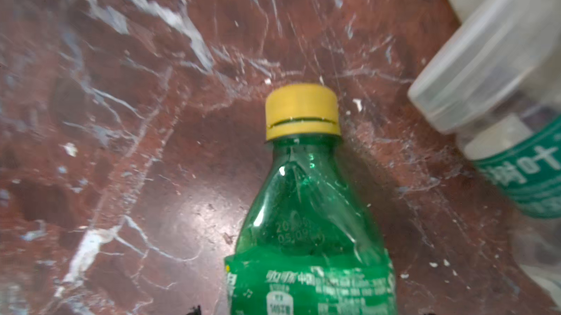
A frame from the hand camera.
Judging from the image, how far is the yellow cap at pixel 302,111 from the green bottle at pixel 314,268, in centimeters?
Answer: approximately 5.2cm
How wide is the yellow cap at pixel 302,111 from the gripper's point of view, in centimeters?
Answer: approximately 1.7cm
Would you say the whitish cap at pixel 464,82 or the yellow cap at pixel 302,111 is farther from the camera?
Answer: the yellow cap
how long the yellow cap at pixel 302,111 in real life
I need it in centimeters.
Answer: approximately 2.8cm
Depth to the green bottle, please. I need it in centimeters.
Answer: approximately 7.9cm
